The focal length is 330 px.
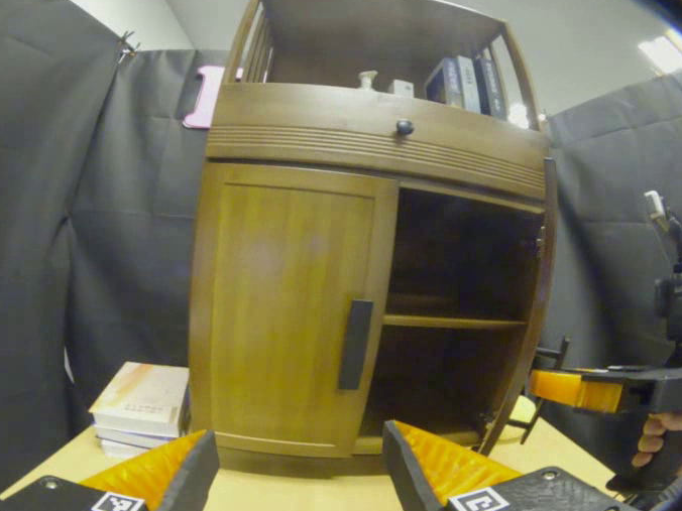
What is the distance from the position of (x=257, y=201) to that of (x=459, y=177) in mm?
297

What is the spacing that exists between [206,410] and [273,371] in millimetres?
132

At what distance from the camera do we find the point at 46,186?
0.61m

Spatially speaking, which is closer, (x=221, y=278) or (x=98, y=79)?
(x=221, y=278)

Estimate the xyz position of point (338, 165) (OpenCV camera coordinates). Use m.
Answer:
(-0.001, -0.142, 0.434)

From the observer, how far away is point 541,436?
526 mm

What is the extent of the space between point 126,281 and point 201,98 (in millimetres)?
673

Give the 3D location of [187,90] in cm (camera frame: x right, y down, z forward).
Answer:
(-45.5, -60.2, 80.4)

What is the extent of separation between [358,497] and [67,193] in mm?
1086

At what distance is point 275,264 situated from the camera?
0.41 metres

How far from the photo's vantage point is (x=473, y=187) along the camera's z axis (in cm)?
45.8

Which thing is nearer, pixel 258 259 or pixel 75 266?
pixel 258 259

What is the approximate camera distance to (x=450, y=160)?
45.4cm

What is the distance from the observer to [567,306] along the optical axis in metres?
0.91

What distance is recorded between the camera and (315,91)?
0.43 metres

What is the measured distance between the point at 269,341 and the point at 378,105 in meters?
0.42

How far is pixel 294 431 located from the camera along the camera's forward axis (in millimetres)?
411

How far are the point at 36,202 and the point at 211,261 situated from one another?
2.379 ft

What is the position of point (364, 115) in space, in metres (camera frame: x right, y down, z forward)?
(0.041, -0.237, 0.441)

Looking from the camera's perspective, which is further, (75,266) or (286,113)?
(75,266)

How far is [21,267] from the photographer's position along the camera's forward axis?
1.781 feet
